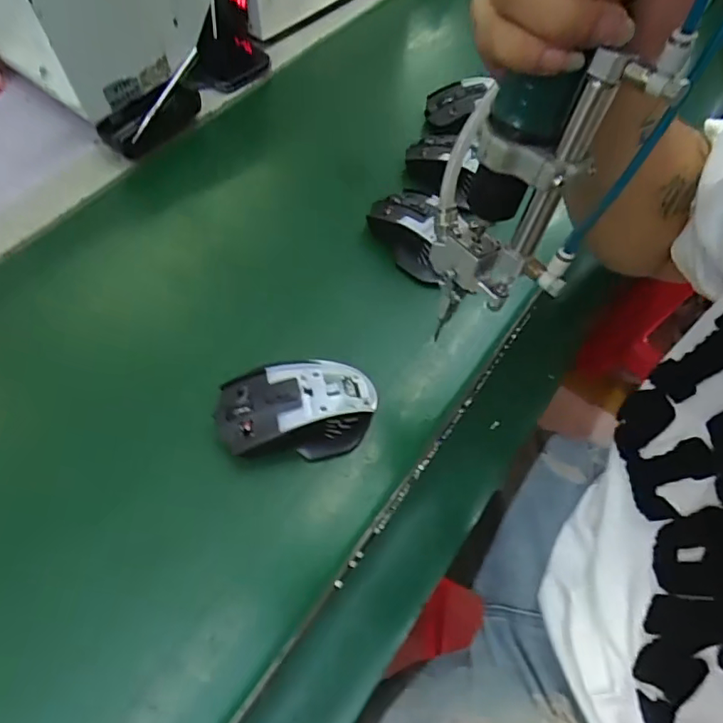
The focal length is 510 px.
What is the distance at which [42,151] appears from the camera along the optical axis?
530mm

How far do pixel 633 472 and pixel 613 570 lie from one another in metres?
0.076

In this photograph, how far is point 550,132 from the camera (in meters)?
0.229

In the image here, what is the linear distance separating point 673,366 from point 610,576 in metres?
0.165

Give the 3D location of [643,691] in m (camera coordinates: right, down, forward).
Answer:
(0.174, 0.204, 0.320)

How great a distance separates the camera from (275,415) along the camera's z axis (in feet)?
1.167

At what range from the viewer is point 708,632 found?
0.295m

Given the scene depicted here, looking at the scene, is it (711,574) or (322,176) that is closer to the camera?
(711,574)

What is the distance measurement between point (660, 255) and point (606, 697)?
316 mm

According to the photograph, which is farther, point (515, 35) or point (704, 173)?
point (704, 173)

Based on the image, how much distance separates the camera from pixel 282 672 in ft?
1.012

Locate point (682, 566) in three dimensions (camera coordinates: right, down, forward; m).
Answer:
(0.208, 0.133, 0.337)

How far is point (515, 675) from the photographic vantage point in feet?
1.413

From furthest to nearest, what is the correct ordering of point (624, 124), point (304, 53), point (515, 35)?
point (304, 53), point (624, 124), point (515, 35)

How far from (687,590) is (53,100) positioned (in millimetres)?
717

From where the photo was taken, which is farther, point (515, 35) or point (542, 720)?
point (542, 720)

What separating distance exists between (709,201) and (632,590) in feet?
0.879

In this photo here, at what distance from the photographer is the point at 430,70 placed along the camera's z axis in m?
0.862

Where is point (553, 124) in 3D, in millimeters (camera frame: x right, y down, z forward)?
(84, -104, 227)

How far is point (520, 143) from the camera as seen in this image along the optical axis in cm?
23.0

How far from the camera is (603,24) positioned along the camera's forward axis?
18.8 centimetres

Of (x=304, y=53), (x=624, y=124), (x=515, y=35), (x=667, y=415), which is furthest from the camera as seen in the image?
(x=304, y=53)

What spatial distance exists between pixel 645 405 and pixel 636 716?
0.679ft
